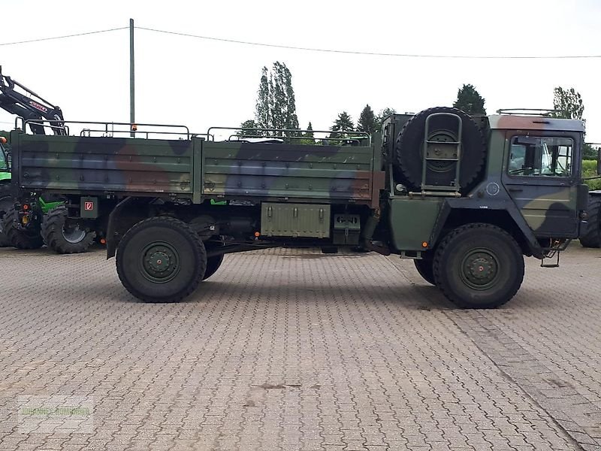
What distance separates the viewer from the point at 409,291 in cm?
1180

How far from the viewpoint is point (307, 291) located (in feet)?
38.5

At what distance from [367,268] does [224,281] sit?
3771 millimetres

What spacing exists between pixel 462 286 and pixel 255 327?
3.09m

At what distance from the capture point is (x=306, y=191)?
994cm

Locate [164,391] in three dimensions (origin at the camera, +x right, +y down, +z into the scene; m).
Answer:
(-1.12, 1.37, 5.99)

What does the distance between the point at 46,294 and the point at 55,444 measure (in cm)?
659

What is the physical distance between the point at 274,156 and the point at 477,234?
2.97 metres

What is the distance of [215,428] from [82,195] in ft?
19.0

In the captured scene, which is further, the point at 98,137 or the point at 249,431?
the point at 98,137

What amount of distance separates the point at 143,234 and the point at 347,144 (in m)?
3.13

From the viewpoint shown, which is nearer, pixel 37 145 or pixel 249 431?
pixel 249 431

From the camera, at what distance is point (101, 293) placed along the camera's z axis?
1111 centimetres

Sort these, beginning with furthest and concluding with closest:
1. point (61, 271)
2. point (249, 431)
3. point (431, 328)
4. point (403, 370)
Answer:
point (61, 271), point (431, 328), point (403, 370), point (249, 431)

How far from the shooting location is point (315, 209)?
1001cm

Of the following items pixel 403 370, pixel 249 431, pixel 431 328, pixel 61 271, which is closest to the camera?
pixel 249 431

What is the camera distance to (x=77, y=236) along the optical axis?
685 inches

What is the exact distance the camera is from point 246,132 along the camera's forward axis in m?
11.7

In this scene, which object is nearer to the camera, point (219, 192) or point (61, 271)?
point (219, 192)

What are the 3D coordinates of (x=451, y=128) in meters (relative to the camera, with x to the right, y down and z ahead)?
(2.07, -1.32, 9.91)

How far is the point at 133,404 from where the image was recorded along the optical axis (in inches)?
222

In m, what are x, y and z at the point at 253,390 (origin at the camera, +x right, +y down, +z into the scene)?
(-0.39, 1.38, 6.07)

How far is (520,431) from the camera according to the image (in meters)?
5.16
